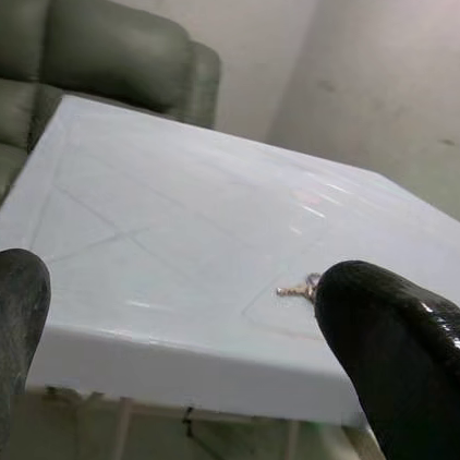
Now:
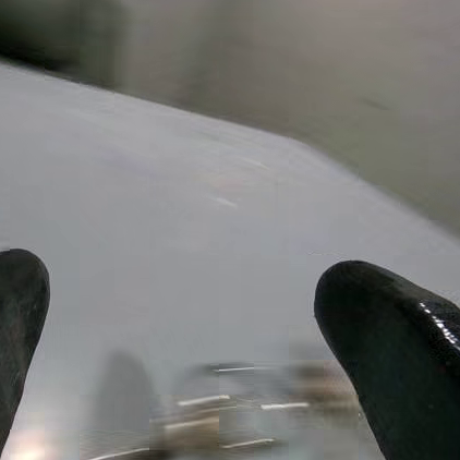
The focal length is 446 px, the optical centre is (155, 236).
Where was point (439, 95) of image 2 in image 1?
out of view
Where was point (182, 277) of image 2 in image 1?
[284, 243]
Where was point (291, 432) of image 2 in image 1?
hidden
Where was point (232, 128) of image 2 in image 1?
[318, 161]
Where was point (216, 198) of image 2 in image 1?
[305, 207]
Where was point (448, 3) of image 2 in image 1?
out of view
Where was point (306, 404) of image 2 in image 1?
hidden
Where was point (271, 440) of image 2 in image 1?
hidden
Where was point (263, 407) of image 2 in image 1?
hidden
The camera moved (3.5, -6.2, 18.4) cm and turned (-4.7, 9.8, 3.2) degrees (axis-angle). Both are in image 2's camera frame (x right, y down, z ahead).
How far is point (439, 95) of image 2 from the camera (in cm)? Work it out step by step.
Match in image 1: out of view, so can't triangulate
Depth ≈ 90.2 cm
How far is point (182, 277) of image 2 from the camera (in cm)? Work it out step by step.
Match in image 1: (284, 243)
Lens distortion: small
Corrected for the turn = (284, 243) rotated by (4.7, -9.8, -3.2) degrees = (204, 202)
Disparity in y = 202 − 277 = -75 px
Pixels from centre = 202 − 236 = -34 px
Depth = (focal length × move down − pixels from centre × move ahead) / disparity = (446 × (-6.2) − (-34) × 18.4) / (-75) = (-2765.2 − (-625.6)) / (-75) = -2139.6 / (-75) = 28.5 cm
